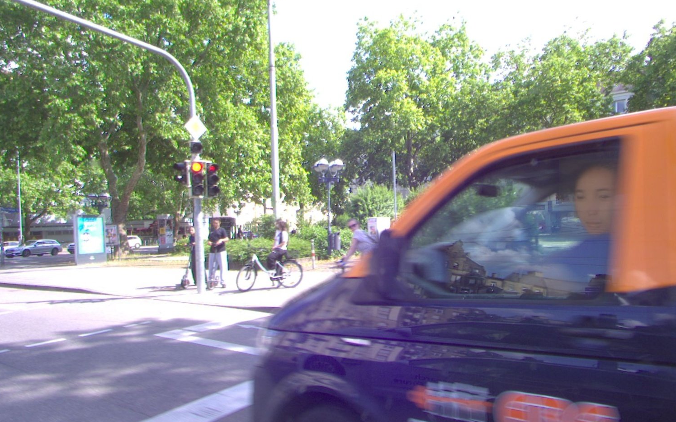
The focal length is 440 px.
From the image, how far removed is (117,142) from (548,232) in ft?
123

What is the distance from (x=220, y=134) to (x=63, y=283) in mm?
17016

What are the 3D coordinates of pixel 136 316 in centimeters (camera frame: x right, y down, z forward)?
(-379, 194, 864)

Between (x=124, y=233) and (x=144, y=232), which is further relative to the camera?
(x=144, y=232)

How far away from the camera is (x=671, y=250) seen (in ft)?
4.45

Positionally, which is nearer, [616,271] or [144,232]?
[616,271]

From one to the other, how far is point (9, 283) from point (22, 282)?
92 centimetres

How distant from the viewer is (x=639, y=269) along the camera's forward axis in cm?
138

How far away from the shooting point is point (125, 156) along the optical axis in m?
40.0

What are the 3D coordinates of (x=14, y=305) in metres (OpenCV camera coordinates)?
(-7.37, 2.11, 10.61)

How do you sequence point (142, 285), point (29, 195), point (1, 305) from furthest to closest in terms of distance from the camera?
point (29, 195) > point (142, 285) > point (1, 305)

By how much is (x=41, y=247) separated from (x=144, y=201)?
92.1 feet

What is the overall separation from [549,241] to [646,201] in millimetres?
365

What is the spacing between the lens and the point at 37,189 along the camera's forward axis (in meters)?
51.6

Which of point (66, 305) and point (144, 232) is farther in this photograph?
point (144, 232)

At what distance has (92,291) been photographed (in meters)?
12.8

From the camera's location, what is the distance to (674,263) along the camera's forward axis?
4.40ft

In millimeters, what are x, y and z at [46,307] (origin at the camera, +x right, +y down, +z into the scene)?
(-6364, 2063, 10152)

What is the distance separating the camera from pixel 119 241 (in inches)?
990

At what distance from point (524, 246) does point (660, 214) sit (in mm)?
500

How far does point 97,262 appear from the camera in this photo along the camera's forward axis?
75.3 feet

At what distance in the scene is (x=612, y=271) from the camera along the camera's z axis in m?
1.52

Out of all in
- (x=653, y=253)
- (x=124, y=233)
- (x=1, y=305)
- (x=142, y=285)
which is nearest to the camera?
(x=653, y=253)
